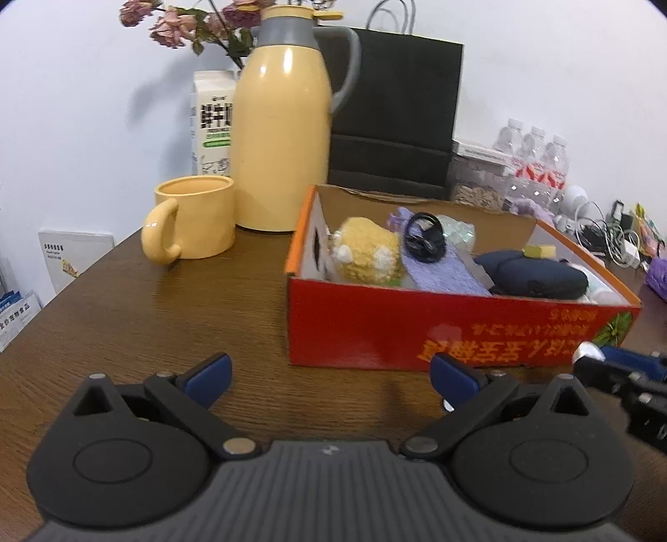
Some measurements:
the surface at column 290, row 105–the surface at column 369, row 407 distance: 33.2 cm
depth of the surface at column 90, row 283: 26.4 cm
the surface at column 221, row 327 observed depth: 23.5 cm
